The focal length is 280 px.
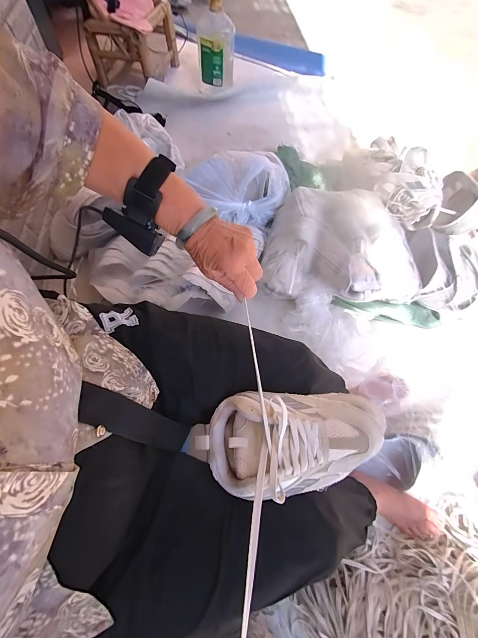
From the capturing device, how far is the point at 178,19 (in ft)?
5.28

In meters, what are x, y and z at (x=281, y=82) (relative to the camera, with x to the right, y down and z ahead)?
(0.232, -1.281, 1.526)

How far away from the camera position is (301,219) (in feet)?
2.68

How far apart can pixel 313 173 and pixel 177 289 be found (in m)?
0.82

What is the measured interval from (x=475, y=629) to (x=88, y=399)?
0.82 m

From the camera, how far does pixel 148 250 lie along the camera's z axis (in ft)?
1.14

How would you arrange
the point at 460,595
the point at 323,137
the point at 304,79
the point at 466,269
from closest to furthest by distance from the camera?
the point at 460,595, the point at 466,269, the point at 323,137, the point at 304,79

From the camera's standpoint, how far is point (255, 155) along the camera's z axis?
2.581 feet

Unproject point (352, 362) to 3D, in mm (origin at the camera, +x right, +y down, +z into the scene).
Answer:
(281, 108, 696)

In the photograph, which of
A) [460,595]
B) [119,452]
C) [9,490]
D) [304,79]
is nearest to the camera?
[9,490]

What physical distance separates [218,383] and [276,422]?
93 mm

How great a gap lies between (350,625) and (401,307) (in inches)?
30.75

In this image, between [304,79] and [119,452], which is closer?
[119,452]

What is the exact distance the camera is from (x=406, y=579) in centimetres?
59.3

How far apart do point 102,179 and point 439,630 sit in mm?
926

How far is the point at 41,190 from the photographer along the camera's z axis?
261 mm

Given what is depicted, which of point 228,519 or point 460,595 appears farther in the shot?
point 460,595

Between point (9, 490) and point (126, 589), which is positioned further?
point (126, 589)

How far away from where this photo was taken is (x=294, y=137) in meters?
1.35

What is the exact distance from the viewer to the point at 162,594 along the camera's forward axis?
281mm

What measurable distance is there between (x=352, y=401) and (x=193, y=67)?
1.96 m

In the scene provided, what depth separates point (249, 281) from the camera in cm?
33.6

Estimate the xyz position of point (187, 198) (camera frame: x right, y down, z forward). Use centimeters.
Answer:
(-5.8, -13.6, 31.8)
